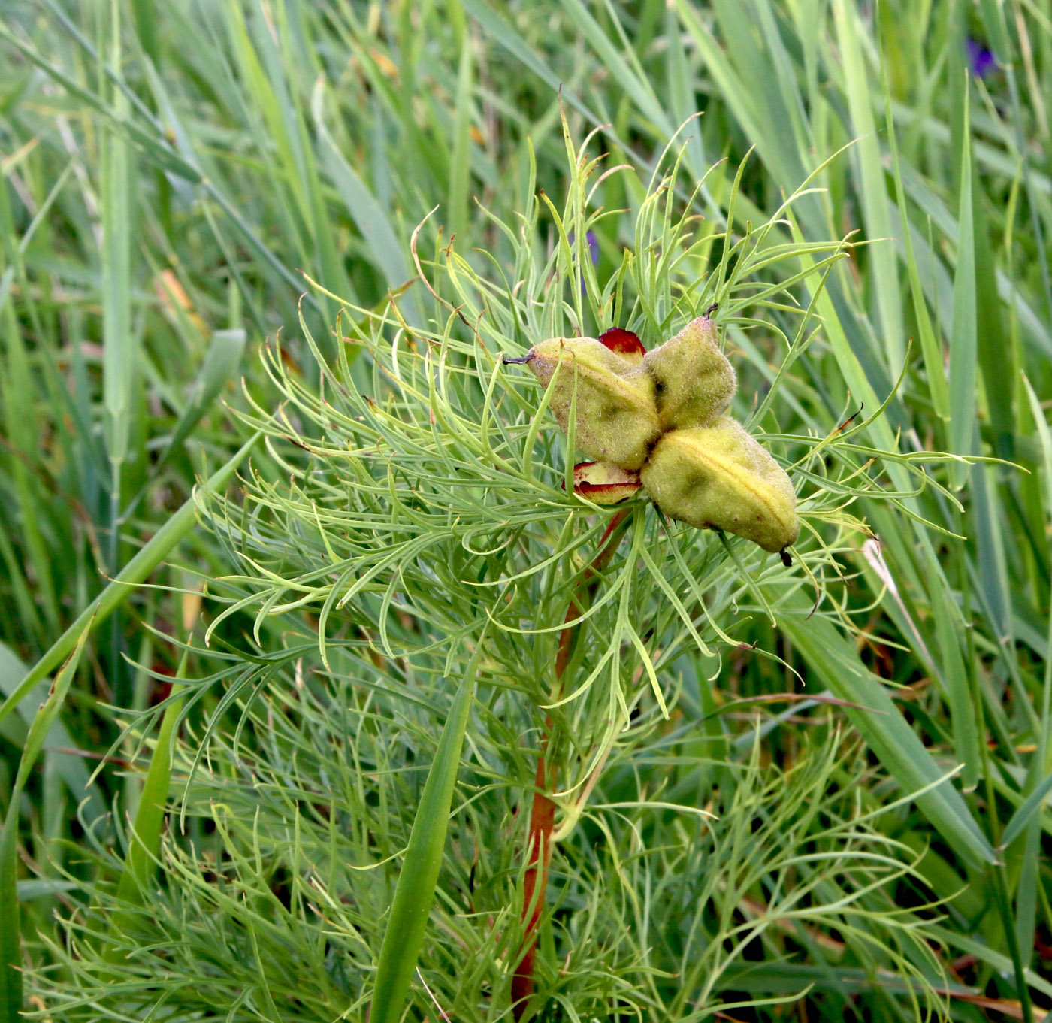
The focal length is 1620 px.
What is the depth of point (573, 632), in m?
0.279
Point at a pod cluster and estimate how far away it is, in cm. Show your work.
Position in the image: (667, 431)
Edge pixels: (549, 338), (797, 534)
Size in the image = sqrt((797 - 549)**2 + (534 - 338)**2) = 316 px
Real size ~ 4.7 cm
Depth = focal length * real size / size in the image = 1620 * 4.7 / 316 = 24.1 cm
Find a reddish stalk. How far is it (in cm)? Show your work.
Position in the image: (549, 781)
Edge pixels: (515, 1017), (621, 512)
Size in the image = sqrt((621 - 515)**2 + (1017 - 512)**2) = 516 px
Real size ~ 9.0 cm
Depth = focal length * real size / size in the image = 1620 * 9.0 / 516 = 28.3 cm
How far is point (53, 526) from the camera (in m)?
0.454
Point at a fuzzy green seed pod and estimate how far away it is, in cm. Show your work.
Position in the image: (724, 484)
Edge pixels: (654, 449), (797, 522)
Size in the image = sqrt((797 - 654)**2 + (522 - 449)**2) = 161 px
Real size ~ 2.3 cm
Depth = focal length * real size / size in the image = 1620 * 2.3 / 161 = 23.1 cm
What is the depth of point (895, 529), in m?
0.349
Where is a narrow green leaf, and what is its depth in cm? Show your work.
Position in the image: (965, 319)
Edge pixels: (959, 486), (965, 82)
Size in the image = sqrt((965 - 959)**2 + (486 - 82)**2) = 404 px
Real size ~ 8.3 cm
Depth = focal length * real size / size in the image = 1620 * 8.3 / 404 = 33.3 cm
